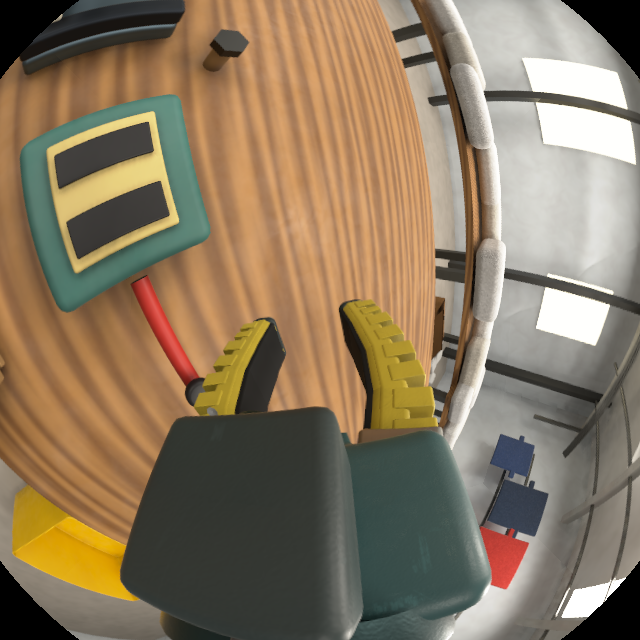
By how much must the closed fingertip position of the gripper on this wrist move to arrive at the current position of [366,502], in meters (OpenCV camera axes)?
(0.014, 0.027, -0.106)

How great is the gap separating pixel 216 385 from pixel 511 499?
3.995 metres

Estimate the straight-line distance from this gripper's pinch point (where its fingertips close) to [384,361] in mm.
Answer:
63

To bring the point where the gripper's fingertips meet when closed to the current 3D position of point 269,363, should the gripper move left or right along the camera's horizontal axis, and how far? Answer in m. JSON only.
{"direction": "left", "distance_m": 0.021}

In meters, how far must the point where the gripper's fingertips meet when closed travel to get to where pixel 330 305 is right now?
0.258

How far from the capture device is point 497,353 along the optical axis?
382.1 cm

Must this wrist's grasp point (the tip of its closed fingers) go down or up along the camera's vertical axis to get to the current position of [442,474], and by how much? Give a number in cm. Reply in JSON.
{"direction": "down", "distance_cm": 2.3}

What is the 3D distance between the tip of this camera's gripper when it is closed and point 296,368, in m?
0.242

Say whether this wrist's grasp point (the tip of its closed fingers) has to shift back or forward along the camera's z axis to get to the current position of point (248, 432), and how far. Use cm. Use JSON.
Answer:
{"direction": "back", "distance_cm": 11.0}

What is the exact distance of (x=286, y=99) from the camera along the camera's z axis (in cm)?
23.6

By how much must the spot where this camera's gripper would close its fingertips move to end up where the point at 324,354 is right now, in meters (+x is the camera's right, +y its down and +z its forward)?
(0.013, 0.051, 0.272)

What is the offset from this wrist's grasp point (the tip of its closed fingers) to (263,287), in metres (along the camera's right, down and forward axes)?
(-0.066, -0.049, 0.156)

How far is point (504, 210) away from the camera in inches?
104.44

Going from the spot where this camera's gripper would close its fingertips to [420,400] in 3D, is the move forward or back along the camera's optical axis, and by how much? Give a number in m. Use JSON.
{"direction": "back", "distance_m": 0.076}

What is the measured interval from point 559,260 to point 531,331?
1385 millimetres

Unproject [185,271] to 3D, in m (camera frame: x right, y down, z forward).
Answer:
(-0.141, -0.051, 0.222)

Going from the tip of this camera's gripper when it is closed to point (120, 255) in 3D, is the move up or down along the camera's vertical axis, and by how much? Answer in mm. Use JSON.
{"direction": "up", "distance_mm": 49}

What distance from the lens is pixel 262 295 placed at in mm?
300

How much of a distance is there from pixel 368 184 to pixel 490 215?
166.6cm

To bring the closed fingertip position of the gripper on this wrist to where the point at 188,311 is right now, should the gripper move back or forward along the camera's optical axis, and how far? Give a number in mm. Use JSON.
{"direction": "forward", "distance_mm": 92}
